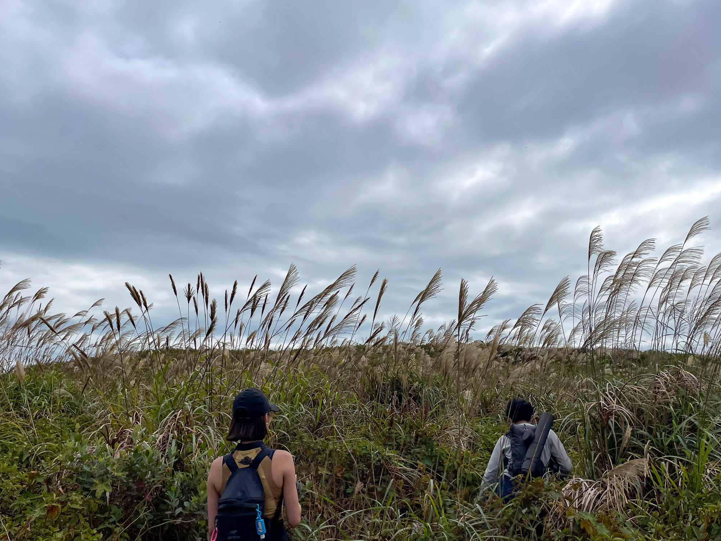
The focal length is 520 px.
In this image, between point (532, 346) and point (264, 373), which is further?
point (532, 346)

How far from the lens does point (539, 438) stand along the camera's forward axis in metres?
4.25

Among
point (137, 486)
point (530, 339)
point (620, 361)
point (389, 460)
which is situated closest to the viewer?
point (137, 486)

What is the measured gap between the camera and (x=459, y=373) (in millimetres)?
5226

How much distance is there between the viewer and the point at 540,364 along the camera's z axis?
25.6 feet

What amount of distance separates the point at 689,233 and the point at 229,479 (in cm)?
552

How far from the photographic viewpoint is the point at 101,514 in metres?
3.57

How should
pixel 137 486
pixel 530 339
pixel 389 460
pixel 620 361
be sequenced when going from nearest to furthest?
pixel 137 486 → pixel 389 460 → pixel 620 361 → pixel 530 339

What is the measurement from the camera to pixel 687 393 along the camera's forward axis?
14.9 feet

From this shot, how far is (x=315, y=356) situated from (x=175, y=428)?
272cm

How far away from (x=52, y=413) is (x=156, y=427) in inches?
98.8

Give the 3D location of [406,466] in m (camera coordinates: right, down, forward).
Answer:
(0.43, 1.85, 4.89)

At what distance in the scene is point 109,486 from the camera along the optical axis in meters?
3.42

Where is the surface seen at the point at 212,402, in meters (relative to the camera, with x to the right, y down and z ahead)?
(-1.39, 1.25, 4.91)

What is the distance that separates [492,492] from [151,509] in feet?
8.23

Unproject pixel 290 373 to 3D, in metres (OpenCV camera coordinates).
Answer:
(-0.76, 1.12, 5.64)

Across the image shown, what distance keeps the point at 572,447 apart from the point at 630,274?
1.95 meters

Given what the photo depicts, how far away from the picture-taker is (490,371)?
717 cm

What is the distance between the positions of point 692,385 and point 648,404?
1.70 feet

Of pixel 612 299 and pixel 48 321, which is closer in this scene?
pixel 612 299

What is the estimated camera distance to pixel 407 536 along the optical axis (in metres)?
3.64

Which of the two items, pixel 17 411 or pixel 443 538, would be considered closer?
pixel 443 538

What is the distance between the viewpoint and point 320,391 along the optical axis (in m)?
5.67
